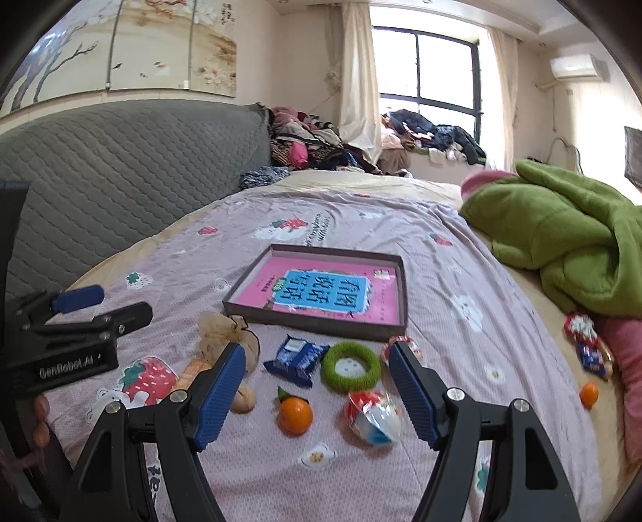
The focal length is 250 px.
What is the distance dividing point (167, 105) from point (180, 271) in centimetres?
91.3

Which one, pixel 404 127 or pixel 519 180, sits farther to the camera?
pixel 404 127

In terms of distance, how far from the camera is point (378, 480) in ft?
0.582

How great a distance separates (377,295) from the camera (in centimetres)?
44.8

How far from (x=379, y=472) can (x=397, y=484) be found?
2.4 cm

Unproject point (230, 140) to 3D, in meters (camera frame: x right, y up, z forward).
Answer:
(-0.527, 0.836, 1.226)

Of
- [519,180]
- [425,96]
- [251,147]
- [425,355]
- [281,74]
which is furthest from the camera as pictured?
[425,96]

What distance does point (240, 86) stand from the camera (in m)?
1.488

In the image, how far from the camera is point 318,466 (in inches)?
7.43

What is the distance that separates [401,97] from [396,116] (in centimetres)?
49.1

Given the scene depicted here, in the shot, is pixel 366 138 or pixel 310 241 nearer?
pixel 310 241

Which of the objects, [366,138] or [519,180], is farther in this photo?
[366,138]

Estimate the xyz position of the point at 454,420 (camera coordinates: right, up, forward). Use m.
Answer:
(0.044, -0.045, 0.062)

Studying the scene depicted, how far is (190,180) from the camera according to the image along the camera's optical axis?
3.174 feet

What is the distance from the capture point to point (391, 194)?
1121 mm

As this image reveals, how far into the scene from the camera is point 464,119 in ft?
8.017

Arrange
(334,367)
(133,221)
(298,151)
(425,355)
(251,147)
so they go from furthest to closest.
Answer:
(298,151)
(251,147)
(133,221)
(425,355)
(334,367)

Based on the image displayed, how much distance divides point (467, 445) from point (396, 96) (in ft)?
12.215

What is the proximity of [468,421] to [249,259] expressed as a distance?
55.7 centimetres

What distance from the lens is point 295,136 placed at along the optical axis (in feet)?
5.899

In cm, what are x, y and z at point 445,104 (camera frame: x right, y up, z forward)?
(174.7, 243.8, 240.8)

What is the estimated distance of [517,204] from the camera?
51.9 centimetres

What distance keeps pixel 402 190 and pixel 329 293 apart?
101.3 centimetres
